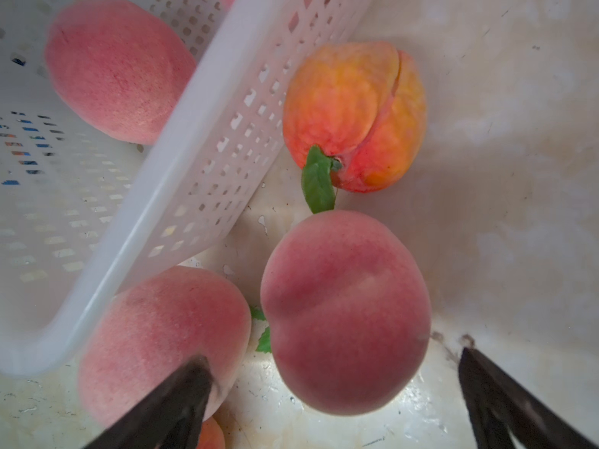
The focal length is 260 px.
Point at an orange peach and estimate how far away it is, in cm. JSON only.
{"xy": [356, 100], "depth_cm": 10.6}
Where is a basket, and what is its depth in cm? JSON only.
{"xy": [91, 217], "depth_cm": 15.0}
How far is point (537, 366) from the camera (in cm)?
13.9
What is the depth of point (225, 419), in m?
0.185
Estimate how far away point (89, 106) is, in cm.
15.5
